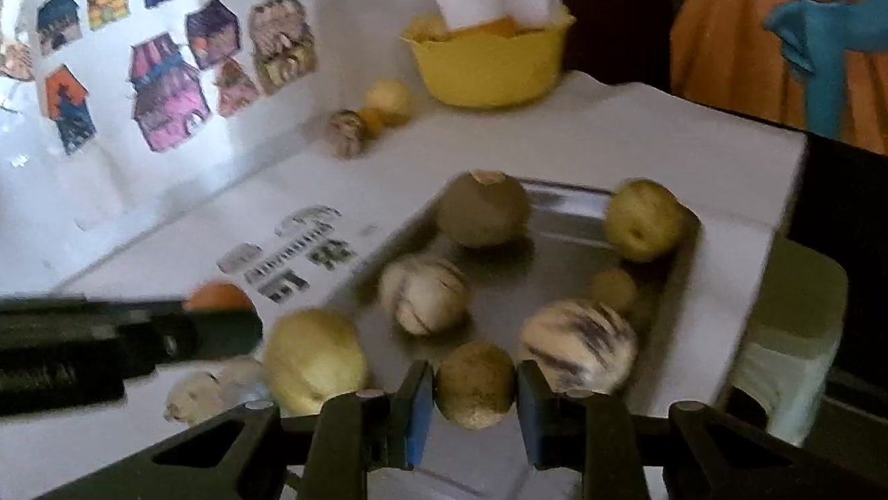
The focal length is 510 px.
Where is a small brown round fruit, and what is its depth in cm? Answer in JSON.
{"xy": [474, 382], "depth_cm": 13.2}
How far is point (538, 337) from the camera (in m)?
0.218
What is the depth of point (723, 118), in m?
0.502
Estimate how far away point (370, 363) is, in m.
0.278
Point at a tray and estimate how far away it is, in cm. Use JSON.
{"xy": [477, 471], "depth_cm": 21.3}
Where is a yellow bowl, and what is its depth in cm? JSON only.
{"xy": [481, 71], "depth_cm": 52.0}
